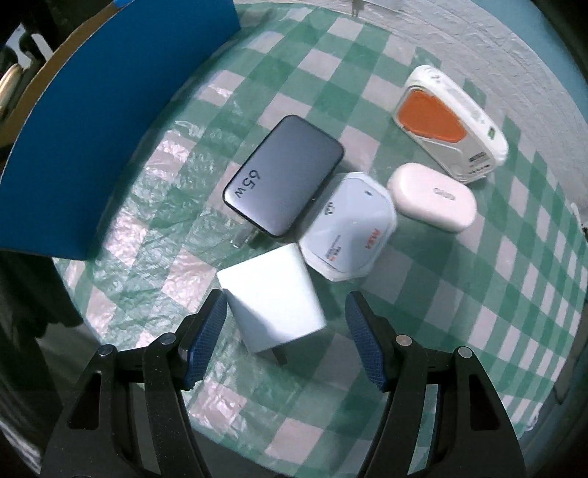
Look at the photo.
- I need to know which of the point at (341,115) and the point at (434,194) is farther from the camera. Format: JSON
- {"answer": "point at (341,115)"}
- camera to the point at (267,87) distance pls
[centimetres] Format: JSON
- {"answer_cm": 15.4}
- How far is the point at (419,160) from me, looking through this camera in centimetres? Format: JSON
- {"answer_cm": 15.7}
